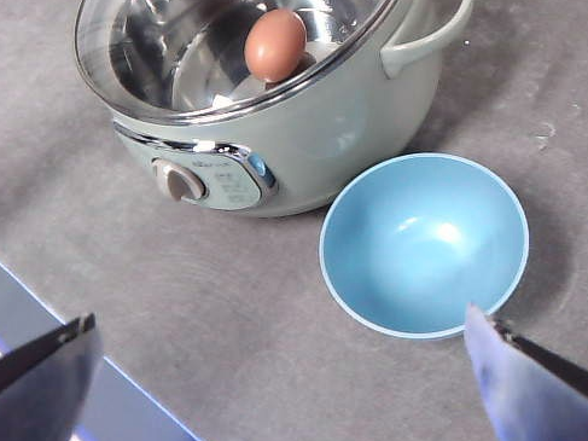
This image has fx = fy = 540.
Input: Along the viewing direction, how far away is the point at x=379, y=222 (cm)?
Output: 37.3
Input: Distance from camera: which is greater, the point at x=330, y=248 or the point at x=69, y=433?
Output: point at x=330, y=248
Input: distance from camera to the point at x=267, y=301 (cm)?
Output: 39.7
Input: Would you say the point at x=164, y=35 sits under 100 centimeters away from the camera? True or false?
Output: true
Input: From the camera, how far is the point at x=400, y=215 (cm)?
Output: 37.3
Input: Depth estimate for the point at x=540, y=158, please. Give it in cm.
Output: 38.3
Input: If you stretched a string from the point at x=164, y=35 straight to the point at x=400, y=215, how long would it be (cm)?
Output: 23.8
